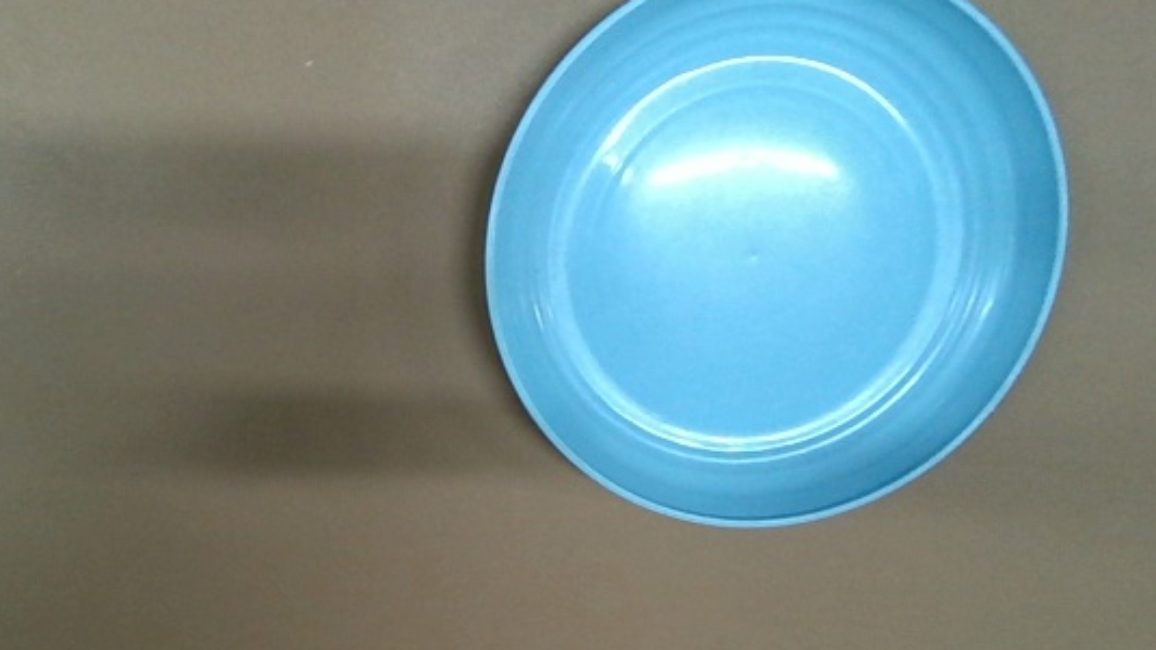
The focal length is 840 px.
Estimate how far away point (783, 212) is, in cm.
29.7
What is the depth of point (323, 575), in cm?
34.4
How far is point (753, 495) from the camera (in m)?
0.313
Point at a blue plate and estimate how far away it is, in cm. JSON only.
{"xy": [778, 221], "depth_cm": 29.8}
